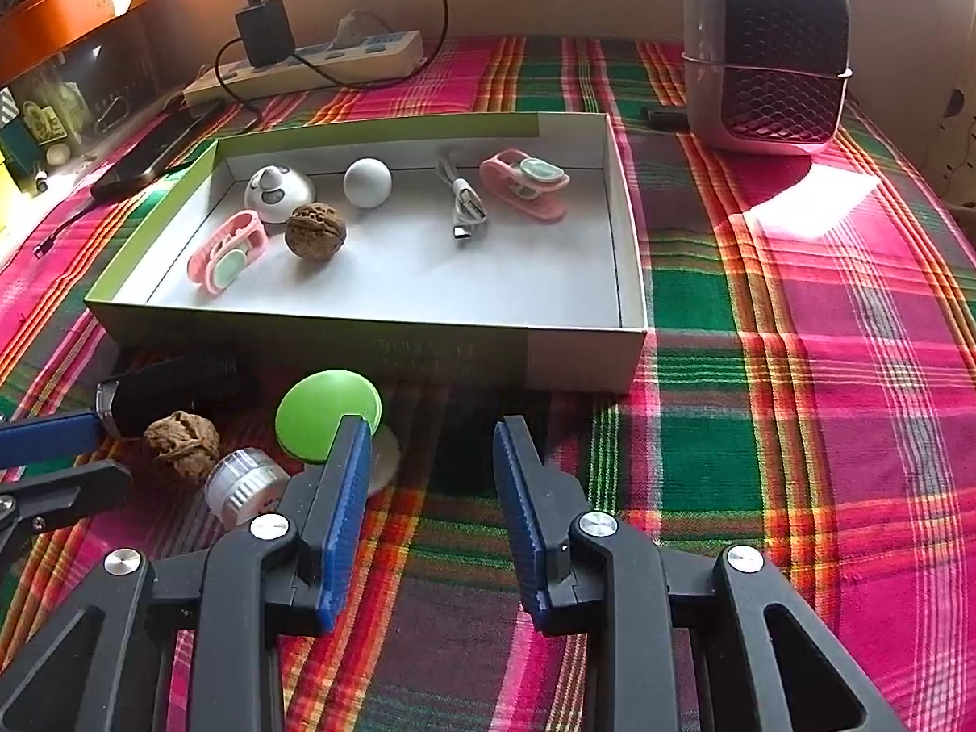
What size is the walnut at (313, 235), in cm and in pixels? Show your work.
True size ~ 2.8 cm
Edge pixels: (302, 258), (328, 206)
Size in pixels = sqrt((328 - 302)**2 + (258 - 206)**2) = 58 px
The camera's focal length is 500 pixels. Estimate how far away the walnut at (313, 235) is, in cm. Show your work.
Depth = focal length * true size / size in pixels = 500 * 2.8 / 58 = 24.1 cm
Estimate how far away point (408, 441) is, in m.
0.167
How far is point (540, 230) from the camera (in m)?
0.230
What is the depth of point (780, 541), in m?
0.115
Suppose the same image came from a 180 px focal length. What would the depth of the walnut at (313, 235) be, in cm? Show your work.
Depth = focal length * true size / size in pixels = 180 * 2.8 / 58 = 8.7 cm
